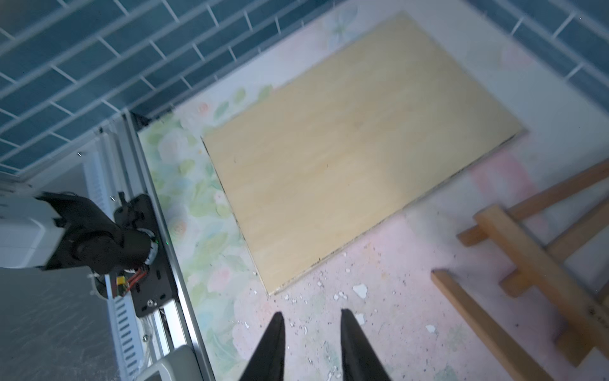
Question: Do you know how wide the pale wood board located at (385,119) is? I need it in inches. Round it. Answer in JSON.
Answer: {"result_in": 12}

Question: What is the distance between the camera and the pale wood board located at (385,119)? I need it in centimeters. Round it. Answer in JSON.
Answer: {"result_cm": 38}

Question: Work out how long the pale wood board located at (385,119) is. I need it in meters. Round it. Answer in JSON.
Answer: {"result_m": 0.46}

